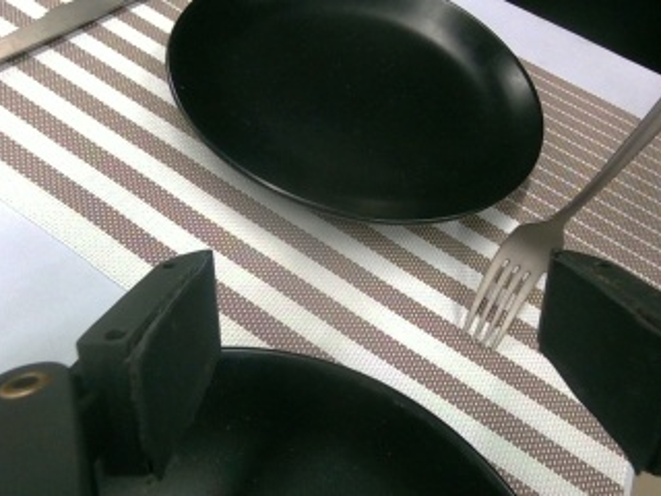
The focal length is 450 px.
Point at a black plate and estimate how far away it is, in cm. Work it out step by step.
Position in the image: (352, 106)
Edges: (184, 111), (542, 111)
Apparent size = 542 − 184 = 358 px
True size ≈ 19.8 cm
Depth = focal length × true size ÷ apparent size = 450 × 19.8 ÷ 358 = 24.9 cm
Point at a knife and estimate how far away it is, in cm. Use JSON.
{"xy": [23, 34], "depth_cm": 24.6}
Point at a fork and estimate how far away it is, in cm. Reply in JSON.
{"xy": [525, 249], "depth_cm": 21.9}
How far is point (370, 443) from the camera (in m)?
0.15
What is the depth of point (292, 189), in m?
0.20
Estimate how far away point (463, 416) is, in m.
0.18
